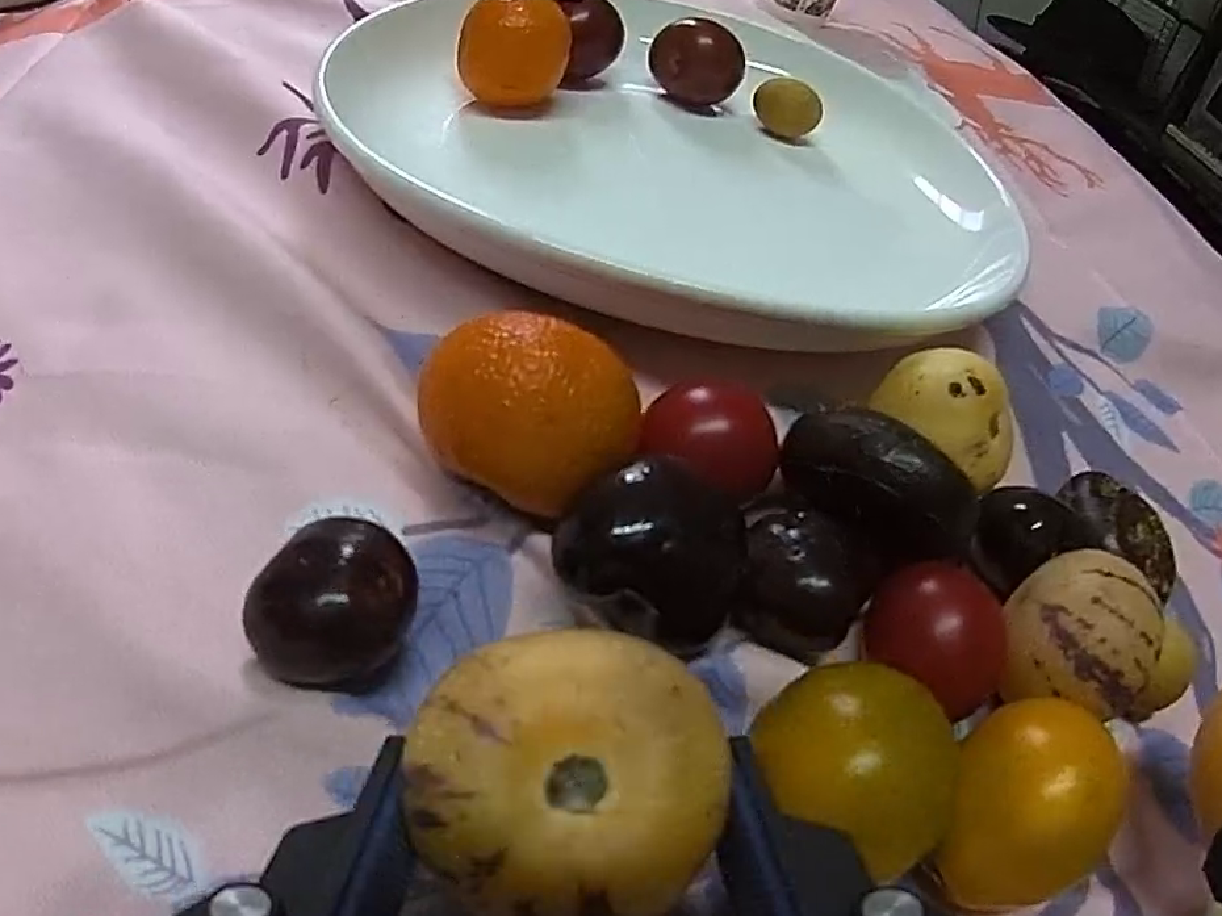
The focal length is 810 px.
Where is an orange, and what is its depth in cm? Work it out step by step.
Location: (531, 405)
Endpoints: (486, 488), (573, 325)
Apparent size = sqrt((573 - 486)^2 + (488 - 325)^2) = 185 px
Real size: about 3.6 cm
Depth = focal length * real size / apparent size = 810 * 3.6 / 185 = 15.8 cm
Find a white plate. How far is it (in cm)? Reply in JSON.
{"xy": [866, 233], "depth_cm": 26.4}
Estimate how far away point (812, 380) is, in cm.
21.5
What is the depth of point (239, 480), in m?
0.166
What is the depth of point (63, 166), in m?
0.230
